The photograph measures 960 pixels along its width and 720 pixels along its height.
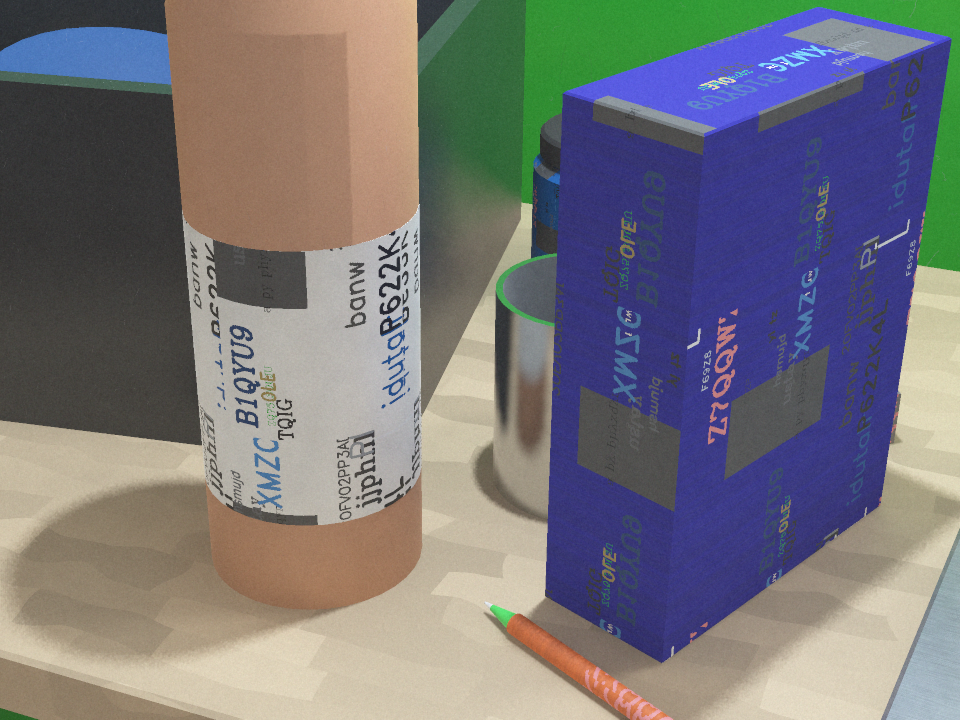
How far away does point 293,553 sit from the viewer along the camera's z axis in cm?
61.2

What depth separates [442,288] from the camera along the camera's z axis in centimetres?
77.4

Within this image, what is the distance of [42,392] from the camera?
2.425 ft

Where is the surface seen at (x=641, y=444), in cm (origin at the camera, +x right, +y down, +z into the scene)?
(5.8, 3.0, 56.3)

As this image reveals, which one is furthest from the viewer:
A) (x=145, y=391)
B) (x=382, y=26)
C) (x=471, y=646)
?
(x=145, y=391)

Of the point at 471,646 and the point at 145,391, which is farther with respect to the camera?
the point at 145,391

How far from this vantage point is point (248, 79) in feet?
1.717

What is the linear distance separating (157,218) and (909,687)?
14.31 inches

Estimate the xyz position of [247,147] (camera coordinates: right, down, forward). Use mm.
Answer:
(-79, -72, 535)

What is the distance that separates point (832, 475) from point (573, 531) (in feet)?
0.387

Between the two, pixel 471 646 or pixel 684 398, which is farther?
pixel 471 646

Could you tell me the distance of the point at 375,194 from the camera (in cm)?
55.4

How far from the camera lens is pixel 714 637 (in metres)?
0.611

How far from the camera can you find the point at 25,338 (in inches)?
28.62

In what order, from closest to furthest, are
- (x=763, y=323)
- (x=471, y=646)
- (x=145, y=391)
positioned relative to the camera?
(x=763, y=323), (x=471, y=646), (x=145, y=391)

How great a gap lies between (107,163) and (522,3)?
0.315 metres

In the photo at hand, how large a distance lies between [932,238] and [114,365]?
25.48 inches

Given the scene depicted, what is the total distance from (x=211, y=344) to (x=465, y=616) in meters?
0.147

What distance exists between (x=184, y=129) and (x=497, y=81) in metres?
0.330

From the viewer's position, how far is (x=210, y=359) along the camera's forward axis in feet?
1.930

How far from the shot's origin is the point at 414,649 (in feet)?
1.977

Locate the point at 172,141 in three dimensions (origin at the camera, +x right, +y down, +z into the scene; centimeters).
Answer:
(-13.0, -9.2, 66.4)

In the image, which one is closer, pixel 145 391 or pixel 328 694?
pixel 328 694
